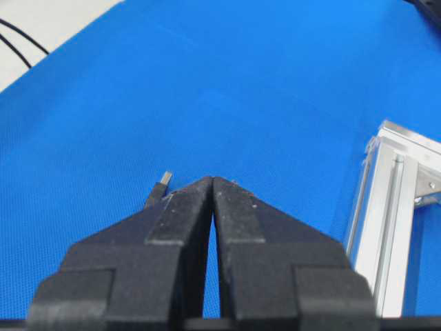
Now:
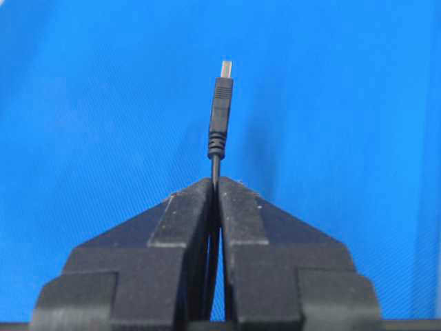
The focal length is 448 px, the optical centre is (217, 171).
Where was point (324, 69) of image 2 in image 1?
[259, 181]
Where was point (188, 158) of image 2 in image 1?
hidden
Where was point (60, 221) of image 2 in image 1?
[23, 254]
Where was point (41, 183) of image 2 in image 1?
[16, 220]
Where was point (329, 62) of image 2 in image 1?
[264, 177]
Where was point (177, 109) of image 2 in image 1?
[139, 187]
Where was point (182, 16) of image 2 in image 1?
[160, 119]
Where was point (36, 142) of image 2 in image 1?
[20, 188]
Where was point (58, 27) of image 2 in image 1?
[62, 106]
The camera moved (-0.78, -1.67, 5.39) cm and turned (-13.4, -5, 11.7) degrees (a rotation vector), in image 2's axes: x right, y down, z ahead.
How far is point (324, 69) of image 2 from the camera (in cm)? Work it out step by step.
Match in image 1: (259, 181)
Lens distortion: small
With the camera's turn undone = (259, 181) rotated by (13.4, 5, -11.7) degrees = (291, 62)
Shift in x = 291 - 324 = -33 px
Pixels from centre = 291 - 217 = 74 px
Depth = (focal length × move right - pixels from centre × move ahead) / shift = (448 × (-0.78) - 74 × 5.39) / (-33) = (-349.44 - 398.86) / (-33) = -748.3 / (-33) = 22.7 cm
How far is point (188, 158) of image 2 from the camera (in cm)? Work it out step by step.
Match in image 1: hidden, so can't triangulate
Depth by eye ≈ 20.3 cm
